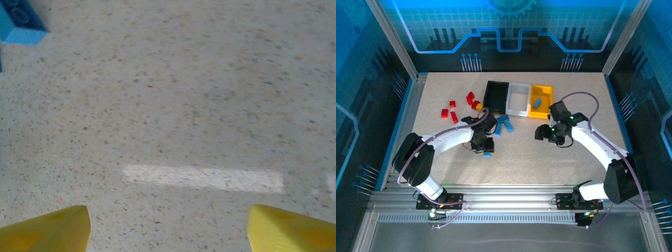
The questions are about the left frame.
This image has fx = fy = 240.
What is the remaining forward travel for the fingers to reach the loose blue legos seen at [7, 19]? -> 12.7 cm from the fingertips.
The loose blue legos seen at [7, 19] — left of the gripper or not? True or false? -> True.
